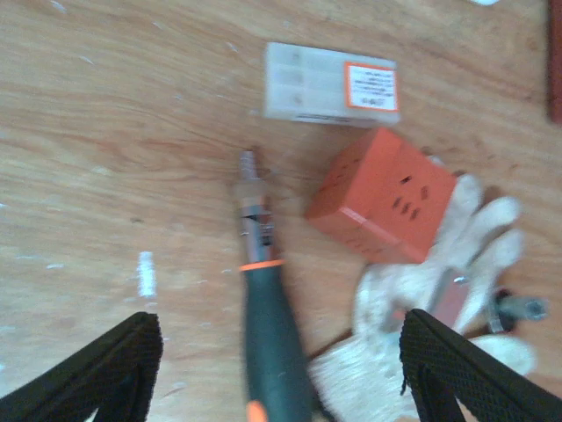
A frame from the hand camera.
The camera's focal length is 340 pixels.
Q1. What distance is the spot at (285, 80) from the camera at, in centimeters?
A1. 22.5 centimeters.

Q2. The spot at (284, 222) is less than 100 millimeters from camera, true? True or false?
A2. False.

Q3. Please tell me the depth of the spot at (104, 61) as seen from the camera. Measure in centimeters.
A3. 21.4 centimeters.

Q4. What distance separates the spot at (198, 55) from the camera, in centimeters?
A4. 23.1 centimeters.

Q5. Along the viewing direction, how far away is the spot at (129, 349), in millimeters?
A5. 78 millimeters.

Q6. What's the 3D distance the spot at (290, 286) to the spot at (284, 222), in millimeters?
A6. 42 millimeters.

